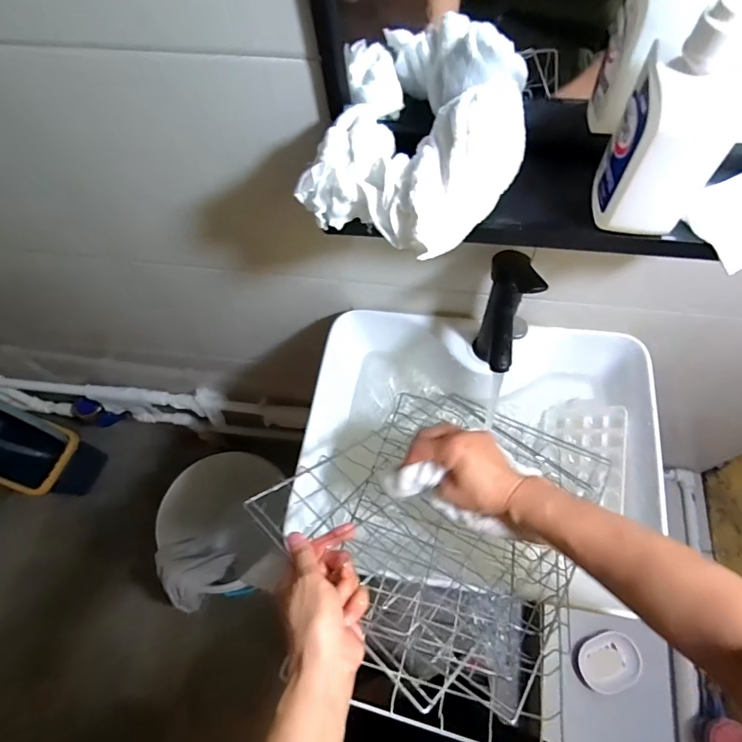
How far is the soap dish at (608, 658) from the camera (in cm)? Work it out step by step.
Edges: (575, 662), (642, 662)
True span ≈ 15.2 cm
Span in pixels = 642 - 575 = 67 px
Focal length ≈ 460 px
Depth = focal length * true span / span in pixels = 460 * 15.2 / 67 = 104.4 cm
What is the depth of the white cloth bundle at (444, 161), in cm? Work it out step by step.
Edges: (466, 16), (387, 241)
True span ≈ 20.8 cm
Span in pixels = sqrt((466 - 387)^2 + (241 - 16)^2) = 238 px
Depth = focal length * true span / span in pixels = 460 * 20.8 / 238 = 40.2 cm
